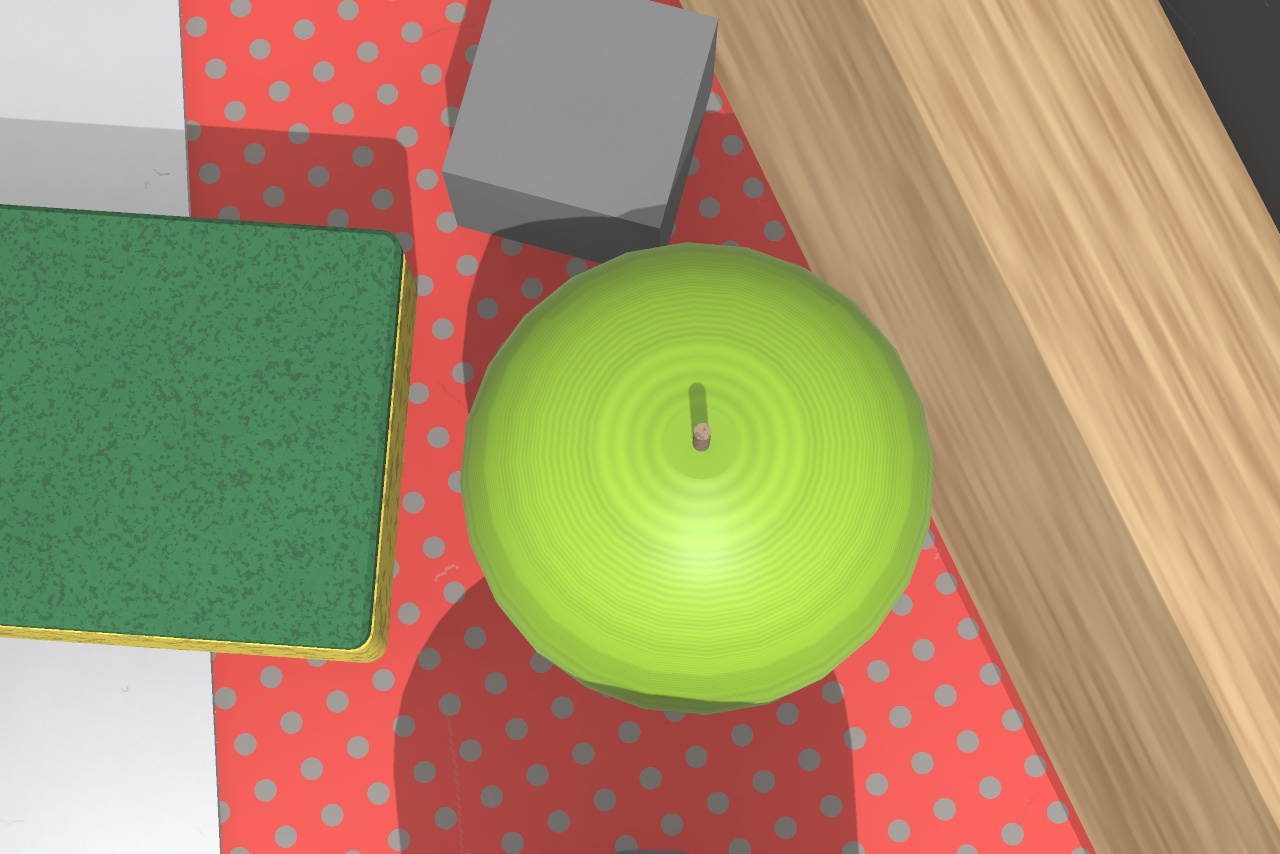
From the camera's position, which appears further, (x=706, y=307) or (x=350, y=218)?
(x=350, y=218)

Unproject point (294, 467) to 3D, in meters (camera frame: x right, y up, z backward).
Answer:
(-0.055, -0.006, -0.416)

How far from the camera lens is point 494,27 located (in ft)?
1.400

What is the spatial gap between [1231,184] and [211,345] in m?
0.812

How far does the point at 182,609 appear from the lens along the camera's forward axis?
412mm

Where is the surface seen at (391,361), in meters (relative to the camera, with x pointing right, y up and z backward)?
(-0.040, 0.010, -0.420)

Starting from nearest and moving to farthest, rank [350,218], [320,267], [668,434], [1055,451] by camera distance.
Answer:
[668,434]
[320,267]
[350,218]
[1055,451]

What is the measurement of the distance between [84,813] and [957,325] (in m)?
0.750

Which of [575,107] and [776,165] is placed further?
[776,165]

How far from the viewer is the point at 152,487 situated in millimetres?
415

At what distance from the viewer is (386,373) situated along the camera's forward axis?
419 mm

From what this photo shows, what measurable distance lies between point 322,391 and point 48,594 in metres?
0.053

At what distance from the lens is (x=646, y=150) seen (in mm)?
423

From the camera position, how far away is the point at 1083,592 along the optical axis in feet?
3.693

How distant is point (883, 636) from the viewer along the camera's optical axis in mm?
447

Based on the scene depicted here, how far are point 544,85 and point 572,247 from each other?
0.036 m

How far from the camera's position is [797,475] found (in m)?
0.384
